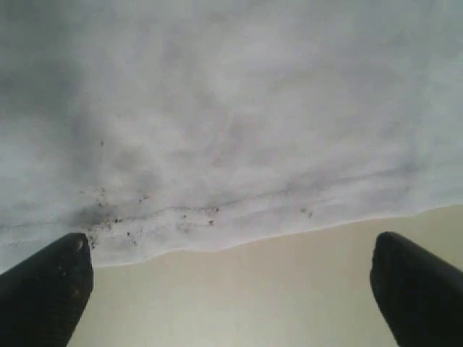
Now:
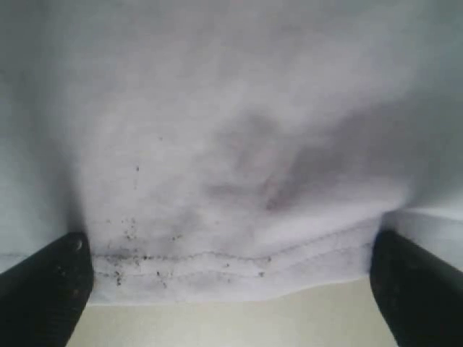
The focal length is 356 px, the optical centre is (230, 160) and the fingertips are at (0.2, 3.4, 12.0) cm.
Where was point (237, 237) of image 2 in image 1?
[191, 192]
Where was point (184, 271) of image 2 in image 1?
[151, 227]
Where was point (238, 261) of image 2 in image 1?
[193, 212]
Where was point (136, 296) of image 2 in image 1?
[109, 257]
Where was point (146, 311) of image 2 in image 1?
[118, 270]
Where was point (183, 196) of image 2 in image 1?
[143, 163]
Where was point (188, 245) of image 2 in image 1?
[153, 204]
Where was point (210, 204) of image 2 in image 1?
[166, 167]
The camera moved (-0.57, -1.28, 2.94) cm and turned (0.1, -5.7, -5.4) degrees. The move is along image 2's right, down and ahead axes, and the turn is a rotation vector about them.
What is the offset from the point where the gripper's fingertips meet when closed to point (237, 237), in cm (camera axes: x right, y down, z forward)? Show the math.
In image 1: (191, 192)
Lens distortion: small
With the camera's turn undone = (191, 192) rotated by (-0.1, 5.7, 5.4) degrees = (224, 190)
Parallax in y = 190 - 237 = -47 px
Pixels from centre = 190 - 160 = 30 px
Depth = (focal length · move down - pixels from centre · move ahead) / parallax = (356 · (-1.28) - 30 · 2.94) / (-47) = (-455.68 - 88.2) / (-47) = -543.88 / (-47) = 11.6 cm
Right of the camera = (x - centre x) · depth / focal length = (237 - 230) · 11.6 / 356 = 0.2 cm
Down from the camera = (y - centre y) · depth / focal length = (237 - 160) · 11.6 / 356 = 2.5 cm
Offset = (right, down, depth) - fingertips = (0.2, 2.5, 11.6) - (0.2, 3.4, 12.0) = (0.0, -0.9, -0.4) cm
If I closed now, would that point be between the fingertips? yes
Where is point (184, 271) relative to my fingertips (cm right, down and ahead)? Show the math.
In image 1: (151, 227)
Lens distortion: small
With the camera's turn undone = (151, 227) rotated by (-0.1, 5.7, 5.4) degrees = (182, 221)
Parallax in y = 221 - 271 = -50 px
Pixels from centre = 221 - 160 = 61 px
Depth = (focal length · move down - pixels from centre · move ahead) / parallax = (356 · (-1.28) - 61 · 2.94) / (-50) = (-455.68 - 179.34) / (-50) = -635.02 / (-50) = 12.7 cm
Right of the camera = (x - centre x) · depth / focal length = (184 - 230) · 12.7 / 356 = -1.6 cm
Down from the camera = (y - centre y) · depth / focal length = (271 - 160) · 12.7 / 356 = 4.0 cm
Offset = (right, down, depth) - fingertips = (-1.6, 4.0, 12.7) - (0.2, 3.4, 12.0) = (-1.8, 0.6, 0.7) cm
If I closed now, would that point be between the fingertips? yes
